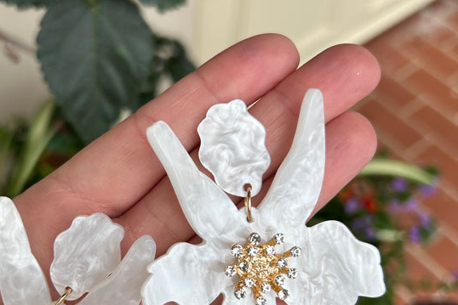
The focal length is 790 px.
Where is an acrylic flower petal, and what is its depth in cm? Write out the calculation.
Pixel: (299, 170)
Endpoints: (283, 231), (321, 92)
Apparent size = sqrt((321 - 283)^2 + (231 - 92)^2) = 144 px
True size: about 4.0 cm
Depth = focal length * true size / apparent size = 790 * 4.0 / 144 = 21.9 cm
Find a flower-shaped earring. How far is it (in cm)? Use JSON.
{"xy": [257, 237], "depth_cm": 22.4}
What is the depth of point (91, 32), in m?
0.236
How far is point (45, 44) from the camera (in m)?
0.233
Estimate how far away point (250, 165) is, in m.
0.227
